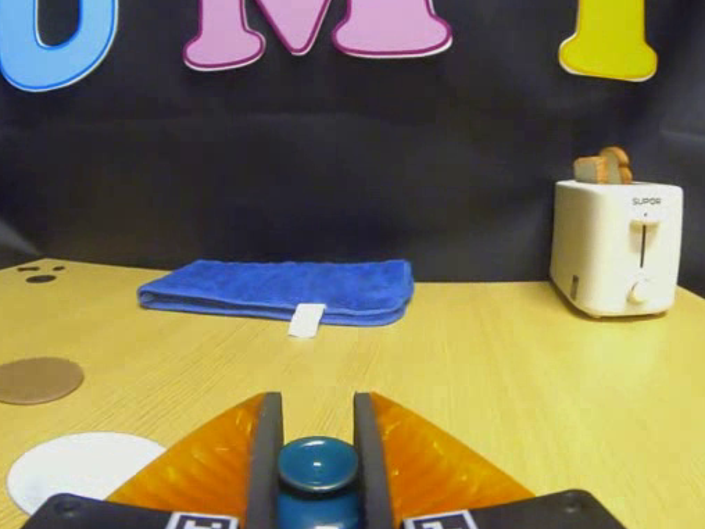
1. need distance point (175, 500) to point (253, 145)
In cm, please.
It's about 60.9 cm.
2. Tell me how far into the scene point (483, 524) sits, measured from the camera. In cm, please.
6.9 cm from the camera.
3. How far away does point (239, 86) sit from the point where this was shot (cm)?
The depth is 57.9 cm.
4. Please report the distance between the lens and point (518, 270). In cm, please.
Around 66.3 cm.
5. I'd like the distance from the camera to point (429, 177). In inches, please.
I'd estimate 24.1 in.
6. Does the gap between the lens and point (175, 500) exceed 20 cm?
No
